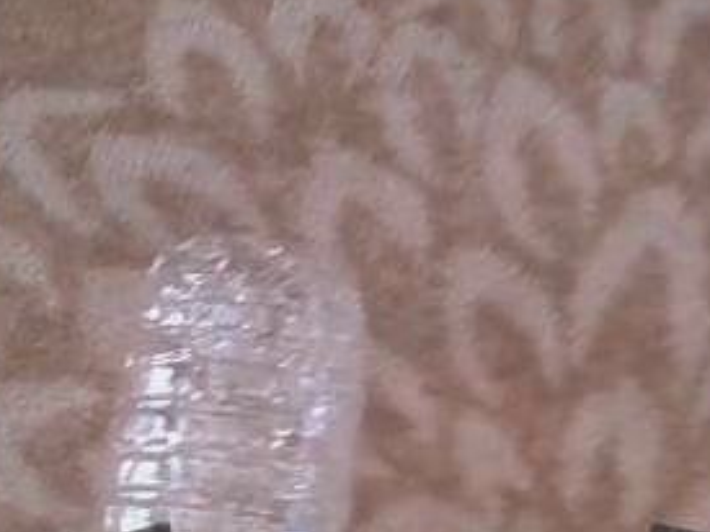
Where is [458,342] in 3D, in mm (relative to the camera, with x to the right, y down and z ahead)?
(31, 23, 302)

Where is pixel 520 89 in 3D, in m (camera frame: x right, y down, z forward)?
(0.053, -0.057, 0.328)

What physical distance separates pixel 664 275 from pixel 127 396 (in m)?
0.166

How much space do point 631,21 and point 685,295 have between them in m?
0.095

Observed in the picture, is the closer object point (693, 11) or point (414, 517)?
point (414, 517)

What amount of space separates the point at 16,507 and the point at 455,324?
0.138 metres

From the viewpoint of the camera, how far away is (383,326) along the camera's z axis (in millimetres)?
303

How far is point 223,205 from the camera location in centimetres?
31.4

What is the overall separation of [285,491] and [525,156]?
0.130m

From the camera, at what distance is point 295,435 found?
0.929ft

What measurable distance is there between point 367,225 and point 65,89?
0.107m

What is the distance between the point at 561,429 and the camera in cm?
29.5

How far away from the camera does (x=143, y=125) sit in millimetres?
323

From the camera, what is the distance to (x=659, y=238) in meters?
0.312

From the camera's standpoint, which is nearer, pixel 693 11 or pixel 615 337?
pixel 615 337

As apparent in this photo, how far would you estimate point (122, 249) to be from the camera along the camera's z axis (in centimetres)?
30.9

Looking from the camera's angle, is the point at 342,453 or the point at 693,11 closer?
the point at 342,453

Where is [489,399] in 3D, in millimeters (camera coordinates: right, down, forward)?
(40, 40, 298)

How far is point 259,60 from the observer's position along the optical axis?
330 millimetres

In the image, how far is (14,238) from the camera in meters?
0.310
